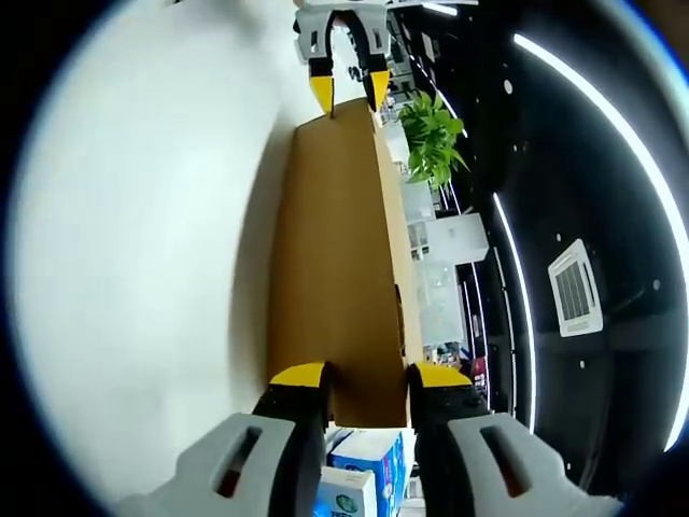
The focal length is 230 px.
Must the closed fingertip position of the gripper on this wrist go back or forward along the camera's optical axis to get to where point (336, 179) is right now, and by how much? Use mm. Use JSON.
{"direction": "forward", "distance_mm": 37}

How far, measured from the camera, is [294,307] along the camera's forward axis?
13.9 cm

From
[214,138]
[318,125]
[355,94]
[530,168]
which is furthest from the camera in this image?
[530,168]

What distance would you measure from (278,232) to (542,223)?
3.355 meters

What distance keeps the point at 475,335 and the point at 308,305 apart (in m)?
5.695

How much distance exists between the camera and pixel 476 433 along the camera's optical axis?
0.047m

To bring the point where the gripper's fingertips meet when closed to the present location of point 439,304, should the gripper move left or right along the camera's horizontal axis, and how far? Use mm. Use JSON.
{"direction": "right", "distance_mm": 383}

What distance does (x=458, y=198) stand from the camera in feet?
16.089

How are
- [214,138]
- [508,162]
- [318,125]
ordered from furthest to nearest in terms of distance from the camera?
[508,162], [318,125], [214,138]

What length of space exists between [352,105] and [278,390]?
253 millimetres

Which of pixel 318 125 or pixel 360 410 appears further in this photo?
pixel 318 125

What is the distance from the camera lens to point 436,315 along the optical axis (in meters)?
1.097

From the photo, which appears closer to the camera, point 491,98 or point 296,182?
point 296,182

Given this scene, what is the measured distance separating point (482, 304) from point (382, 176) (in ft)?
18.339

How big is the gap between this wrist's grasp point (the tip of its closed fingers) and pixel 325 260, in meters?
0.068

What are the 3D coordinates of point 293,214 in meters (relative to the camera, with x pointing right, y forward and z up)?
(-0.055, 0.170, 0.037)

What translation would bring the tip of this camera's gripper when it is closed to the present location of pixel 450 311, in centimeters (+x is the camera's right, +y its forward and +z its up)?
(43.9, 97.0, -20.0)

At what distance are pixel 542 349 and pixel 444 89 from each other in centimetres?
568.7

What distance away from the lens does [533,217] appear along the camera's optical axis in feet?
8.325

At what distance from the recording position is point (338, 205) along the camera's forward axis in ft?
0.504

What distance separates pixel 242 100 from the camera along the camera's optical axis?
143 millimetres

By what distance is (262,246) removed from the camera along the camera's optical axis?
16.1 centimetres

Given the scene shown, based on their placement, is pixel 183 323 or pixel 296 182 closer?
pixel 183 323

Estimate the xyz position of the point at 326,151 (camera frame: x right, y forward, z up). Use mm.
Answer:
(-33, 183, 99)

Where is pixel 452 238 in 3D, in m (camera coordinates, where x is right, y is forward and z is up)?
(2.176, 5.231, 0.583)

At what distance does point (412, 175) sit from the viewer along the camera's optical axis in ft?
2.509

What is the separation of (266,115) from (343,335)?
8.44 inches
